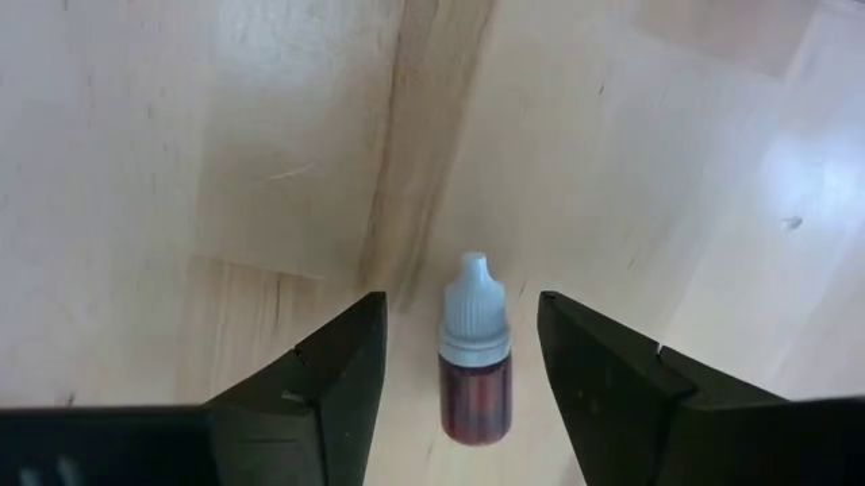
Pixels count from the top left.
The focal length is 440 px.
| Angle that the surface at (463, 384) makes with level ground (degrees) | 21 deg |
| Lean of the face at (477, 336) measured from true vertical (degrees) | 66 deg |
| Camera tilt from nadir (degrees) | 19 deg |
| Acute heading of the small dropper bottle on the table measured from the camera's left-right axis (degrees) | 89 deg |
